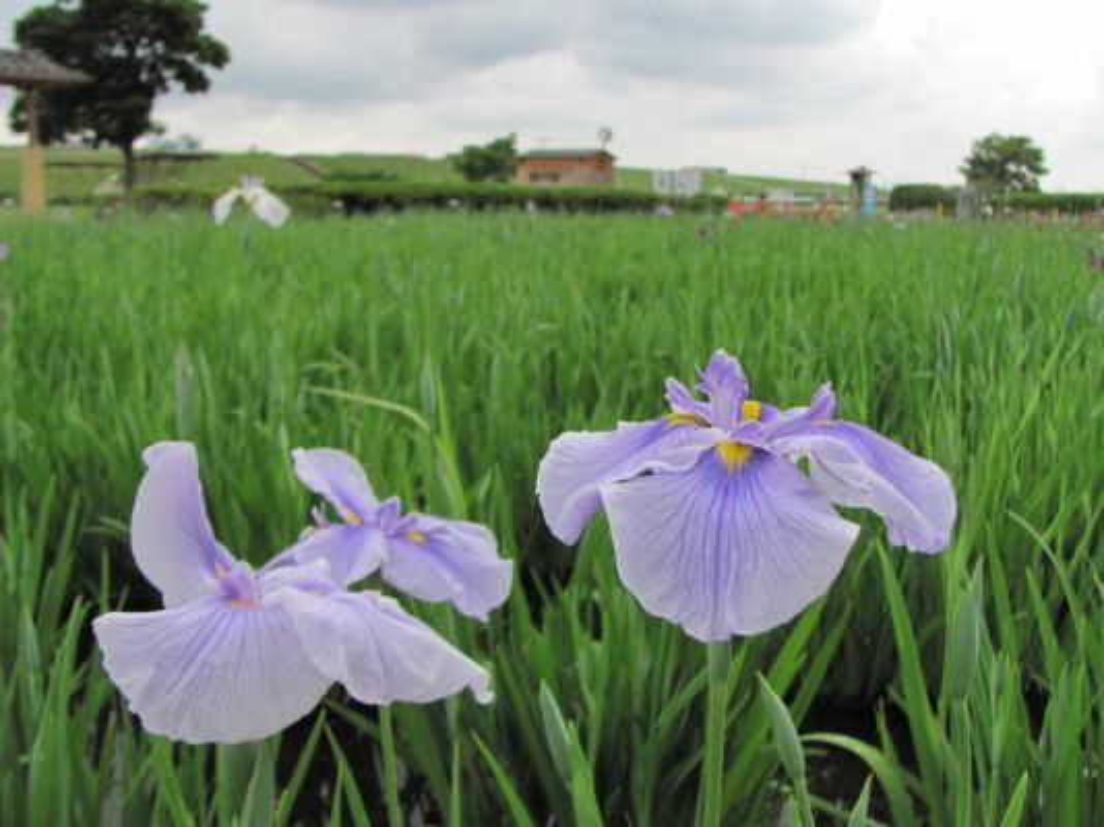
[INFO] the light purple iris flower at (737,503) tip-to-tip length (metres): 0.142
[INFO] the drooping iris petal at (726,544) width, estimated (metres): 0.082
[INFO] distance the drooping iris petal at (726,544) to the light purple iris flower at (737,503) (metres): 0.015
